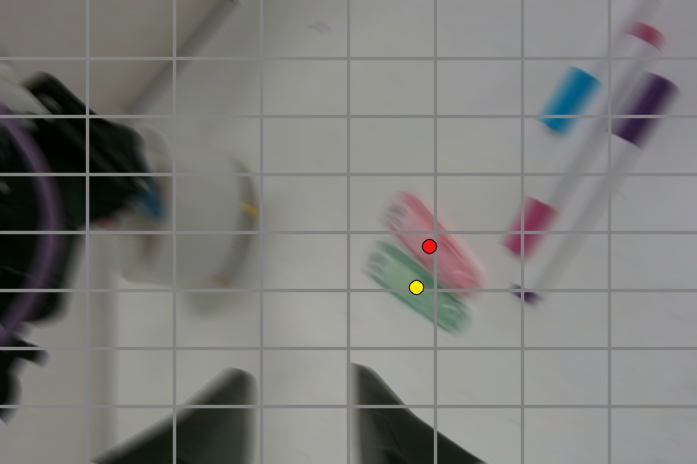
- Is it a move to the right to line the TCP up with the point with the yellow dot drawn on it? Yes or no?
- yes
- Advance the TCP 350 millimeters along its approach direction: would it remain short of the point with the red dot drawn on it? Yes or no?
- no
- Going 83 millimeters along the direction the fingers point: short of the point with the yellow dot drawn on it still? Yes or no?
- yes
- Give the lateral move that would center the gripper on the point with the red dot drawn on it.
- 75 millimeters right
